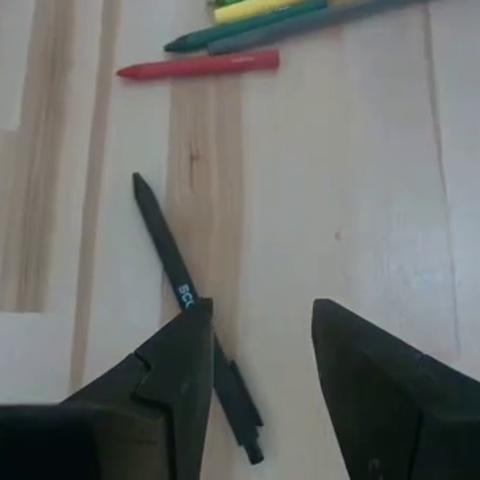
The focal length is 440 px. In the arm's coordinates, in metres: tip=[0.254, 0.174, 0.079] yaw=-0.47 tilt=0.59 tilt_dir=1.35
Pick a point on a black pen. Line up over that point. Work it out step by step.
Black pen: at (169, 254)
Going straight down, the gripper lands at: (278, 323)
Gap right in the image: about -0.051 m
Gap up in the image: about 0.032 m
Image right, in the arm's axes = (cos(yaw), sin(yaw)) = (cos(-0.47), sin(-0.47)) = (0.892, -0.453)
Image up, in the arm's axes = (-sin(yaw), cos(yaw)) = (0.453, 0.892)
Move = gap right * image right + gap up * image up = -0.051 * (0.892, -0.453) + 0.032 * (0.453, 0.892) = (-0.031, 0.052) m
New position = tip + move = (0.254, 0.174) + (-0.031, 0.052) = (0.223, 0.226) m
Length of the move = sqrt((-0.031)^2 + 0.052^2) = 0.061 m
Lined up before the move (within 0.02 m)? 0.061 >= 0.02, so no
